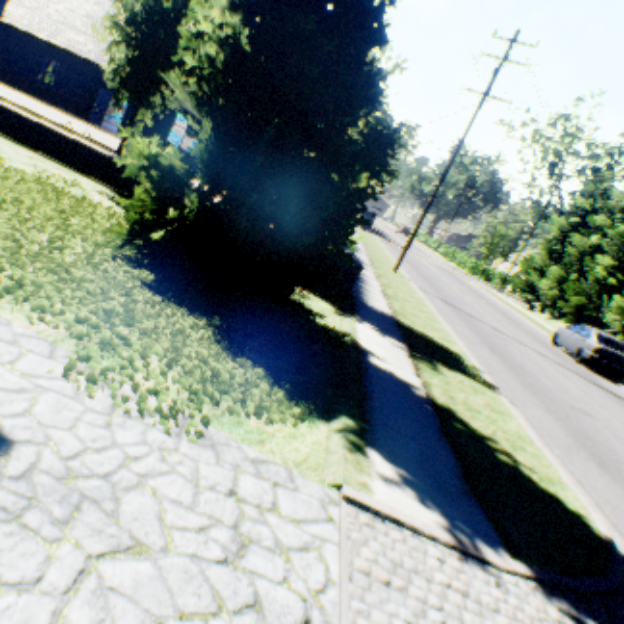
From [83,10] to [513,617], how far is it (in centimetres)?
4206

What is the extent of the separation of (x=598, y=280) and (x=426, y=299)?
76.1ft

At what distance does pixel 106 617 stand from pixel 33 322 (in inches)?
137

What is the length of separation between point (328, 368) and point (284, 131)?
3950mm

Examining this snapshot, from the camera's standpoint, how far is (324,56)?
10.8 meters

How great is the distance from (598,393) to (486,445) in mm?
14471

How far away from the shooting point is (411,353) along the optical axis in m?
13.3

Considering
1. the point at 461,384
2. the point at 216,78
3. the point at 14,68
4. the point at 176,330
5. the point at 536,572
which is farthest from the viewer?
the point at 14,68

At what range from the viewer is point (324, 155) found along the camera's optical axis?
34.0ft

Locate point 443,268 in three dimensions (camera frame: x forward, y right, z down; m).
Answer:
(59.71, 11.76, -4.33)

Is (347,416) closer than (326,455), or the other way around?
(326,455)

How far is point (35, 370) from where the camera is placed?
5118 mm

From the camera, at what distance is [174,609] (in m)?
3.56

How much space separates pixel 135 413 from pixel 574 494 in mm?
6588

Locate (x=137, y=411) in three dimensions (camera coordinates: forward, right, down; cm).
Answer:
(537, -156, 86)

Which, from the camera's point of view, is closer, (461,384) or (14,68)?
(461,384)

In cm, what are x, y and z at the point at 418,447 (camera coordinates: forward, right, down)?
(793, 121, 158)

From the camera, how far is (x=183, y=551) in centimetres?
405

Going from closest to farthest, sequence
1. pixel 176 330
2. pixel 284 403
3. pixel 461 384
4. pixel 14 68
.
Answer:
pixel 284 403, pixel 176 330, pixel 461 384, pixel 14 68

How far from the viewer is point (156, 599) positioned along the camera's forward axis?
140 inches

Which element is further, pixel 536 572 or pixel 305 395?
pixel 305 395

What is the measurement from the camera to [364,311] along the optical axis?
15644mm

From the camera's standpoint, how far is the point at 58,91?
115 ft
